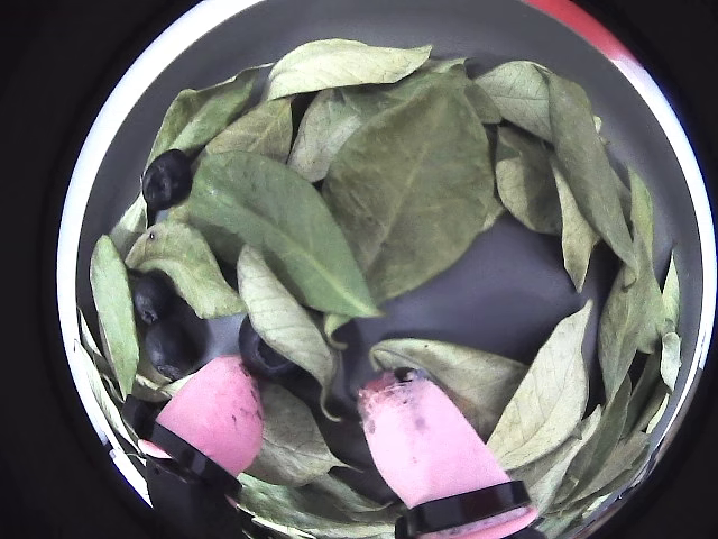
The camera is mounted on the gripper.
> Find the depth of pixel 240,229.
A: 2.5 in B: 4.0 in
B
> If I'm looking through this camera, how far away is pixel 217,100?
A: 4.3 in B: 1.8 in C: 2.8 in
A
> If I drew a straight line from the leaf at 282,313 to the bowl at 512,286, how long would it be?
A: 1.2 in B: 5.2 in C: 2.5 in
C
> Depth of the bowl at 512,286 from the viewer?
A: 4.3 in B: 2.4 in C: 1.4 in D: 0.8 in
A
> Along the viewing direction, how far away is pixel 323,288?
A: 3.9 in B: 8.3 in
A
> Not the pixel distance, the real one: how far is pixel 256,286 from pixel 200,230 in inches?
0.9 in
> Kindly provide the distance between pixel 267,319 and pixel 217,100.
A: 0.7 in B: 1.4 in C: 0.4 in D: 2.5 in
D
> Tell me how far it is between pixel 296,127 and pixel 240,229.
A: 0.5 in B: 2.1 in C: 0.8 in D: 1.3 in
D
